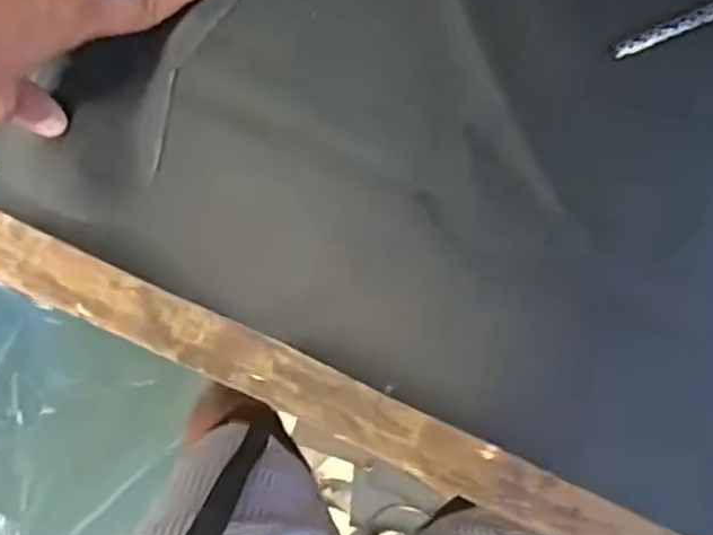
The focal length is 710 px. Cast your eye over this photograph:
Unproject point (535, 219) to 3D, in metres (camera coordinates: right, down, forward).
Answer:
(0.114, -0.031, 0.439)

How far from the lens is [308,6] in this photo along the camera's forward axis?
44.4 cm

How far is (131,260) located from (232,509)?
24.0cm

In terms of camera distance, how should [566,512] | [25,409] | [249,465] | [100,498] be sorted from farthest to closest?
[100,498] > [25,409] > [249,465] > [566,512]

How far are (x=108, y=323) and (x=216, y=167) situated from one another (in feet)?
0.384

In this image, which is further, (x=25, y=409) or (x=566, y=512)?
(x=25, y=409)

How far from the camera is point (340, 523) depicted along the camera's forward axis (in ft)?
4.366

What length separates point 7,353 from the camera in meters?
1.038

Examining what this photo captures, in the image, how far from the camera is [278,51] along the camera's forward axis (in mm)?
450

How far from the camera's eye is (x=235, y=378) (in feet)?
1.494

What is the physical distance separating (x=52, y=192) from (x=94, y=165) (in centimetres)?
2.9

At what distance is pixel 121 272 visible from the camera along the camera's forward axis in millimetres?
467

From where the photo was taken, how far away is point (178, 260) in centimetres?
45.4

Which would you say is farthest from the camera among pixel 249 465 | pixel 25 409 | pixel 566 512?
pixel 25 409

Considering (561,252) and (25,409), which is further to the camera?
(25,409)

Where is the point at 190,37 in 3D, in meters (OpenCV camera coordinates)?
(-0.098, -0.139, 0.453)

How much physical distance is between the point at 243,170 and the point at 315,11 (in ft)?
0.350

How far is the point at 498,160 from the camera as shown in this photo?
43.1 centimetres

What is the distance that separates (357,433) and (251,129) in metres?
0.197

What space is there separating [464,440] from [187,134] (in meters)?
0.250

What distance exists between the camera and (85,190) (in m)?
0.464

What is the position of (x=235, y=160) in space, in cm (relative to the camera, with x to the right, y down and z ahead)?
(-7.1, -6.5, 44.9)

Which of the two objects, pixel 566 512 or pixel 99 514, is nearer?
pixel 566 512
